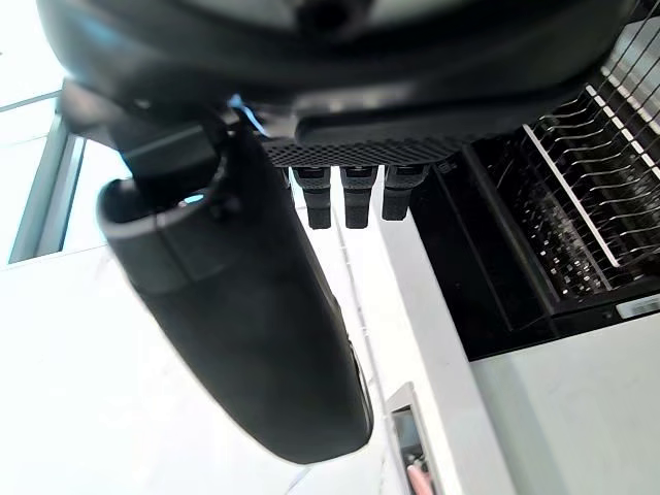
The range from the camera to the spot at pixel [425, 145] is 72 mm.
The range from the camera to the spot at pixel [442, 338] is 274 mm.
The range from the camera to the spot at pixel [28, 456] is 545 mm.
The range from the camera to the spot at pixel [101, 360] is 627 mm.
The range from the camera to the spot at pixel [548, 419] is 268 mm.
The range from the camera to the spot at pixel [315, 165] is 90 mm.
